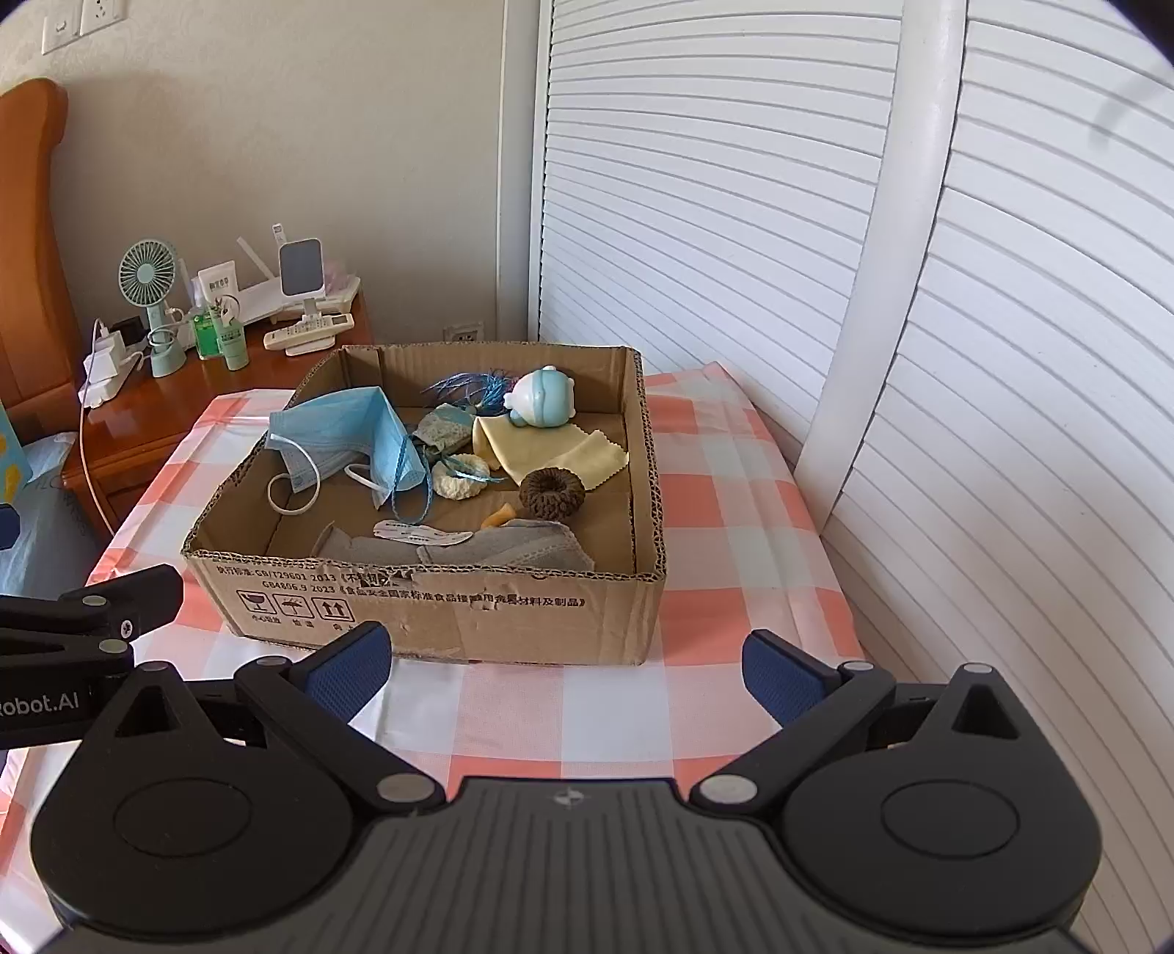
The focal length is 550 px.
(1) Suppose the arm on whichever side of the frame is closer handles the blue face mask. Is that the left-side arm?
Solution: Yes.
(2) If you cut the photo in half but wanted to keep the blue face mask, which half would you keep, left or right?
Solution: Left.
